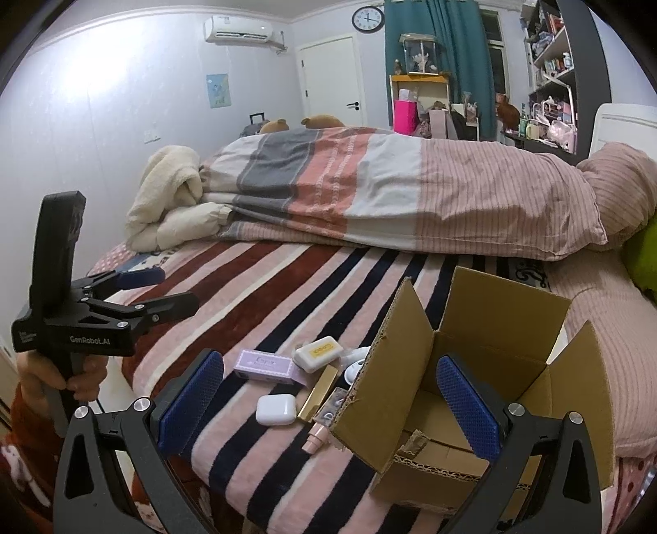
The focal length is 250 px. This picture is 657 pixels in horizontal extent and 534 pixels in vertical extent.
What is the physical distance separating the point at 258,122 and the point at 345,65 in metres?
1.363

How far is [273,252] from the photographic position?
2.076 feet

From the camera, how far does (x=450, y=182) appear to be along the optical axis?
0.481 m

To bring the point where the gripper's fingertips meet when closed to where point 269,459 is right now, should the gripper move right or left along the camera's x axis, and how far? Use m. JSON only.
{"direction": "left", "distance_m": 0.070}

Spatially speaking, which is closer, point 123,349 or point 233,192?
point 123,349

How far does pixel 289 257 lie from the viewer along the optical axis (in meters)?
0.603

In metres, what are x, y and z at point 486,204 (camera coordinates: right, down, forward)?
(0.316, -0.150, 0.416)

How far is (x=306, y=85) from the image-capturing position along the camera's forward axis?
2731 mm

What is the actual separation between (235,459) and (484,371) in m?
0.310

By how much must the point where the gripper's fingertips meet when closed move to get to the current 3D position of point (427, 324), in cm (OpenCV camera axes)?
(9.9, 0.8, 10.9)

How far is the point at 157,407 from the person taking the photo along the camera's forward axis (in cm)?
6.3

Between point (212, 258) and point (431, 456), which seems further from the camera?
point (212, 258)

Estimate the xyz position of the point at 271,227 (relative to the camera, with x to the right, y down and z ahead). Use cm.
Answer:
(-15.2, -14.2, 66.6)

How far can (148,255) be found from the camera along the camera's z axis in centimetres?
70.5

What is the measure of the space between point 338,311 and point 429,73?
270.9 cm

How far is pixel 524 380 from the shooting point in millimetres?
200

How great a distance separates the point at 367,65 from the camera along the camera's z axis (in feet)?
7.172

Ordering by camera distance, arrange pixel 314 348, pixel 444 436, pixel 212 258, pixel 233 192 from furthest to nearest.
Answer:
pixel 233 192
pixel 212 258
pixel 314 348
pixel 444 436

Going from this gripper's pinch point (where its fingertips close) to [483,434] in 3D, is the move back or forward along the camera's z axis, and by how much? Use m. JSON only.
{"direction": "back", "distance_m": 0.067}

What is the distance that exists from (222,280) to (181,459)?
1.308 ft

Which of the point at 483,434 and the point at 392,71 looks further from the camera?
the point at 392,71

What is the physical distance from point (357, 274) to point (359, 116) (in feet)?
9.805

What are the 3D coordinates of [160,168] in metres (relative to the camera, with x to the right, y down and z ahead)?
(-0.553, -0.370, 0.644)

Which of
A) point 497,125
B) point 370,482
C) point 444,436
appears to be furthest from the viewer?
point 497,125

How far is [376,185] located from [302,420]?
1.645 feet

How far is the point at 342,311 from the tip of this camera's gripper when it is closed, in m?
0.314

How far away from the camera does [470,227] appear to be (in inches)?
17.72
